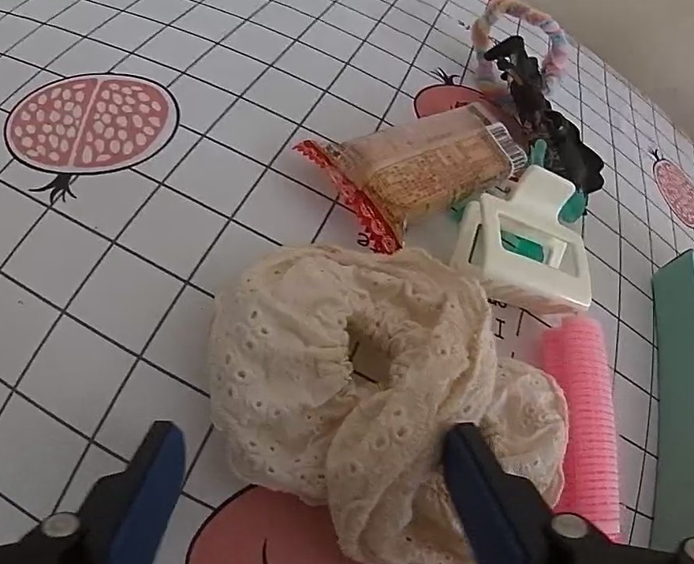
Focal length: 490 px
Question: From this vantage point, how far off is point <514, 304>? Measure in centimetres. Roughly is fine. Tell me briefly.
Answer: Measured from the camera, point <514, 304> is 18 centimeters away.

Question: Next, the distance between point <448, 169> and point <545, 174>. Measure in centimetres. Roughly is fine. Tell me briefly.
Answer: The estimated distance from point <545, 174> to point <448, 169> is 4 centimeters.

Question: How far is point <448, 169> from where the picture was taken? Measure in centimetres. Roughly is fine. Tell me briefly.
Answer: The range from the camera to point <448, 169> is 17 centimeters.

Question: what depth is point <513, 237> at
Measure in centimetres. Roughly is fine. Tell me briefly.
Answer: Point <513, 237> is at a depth of 17 centimeters.

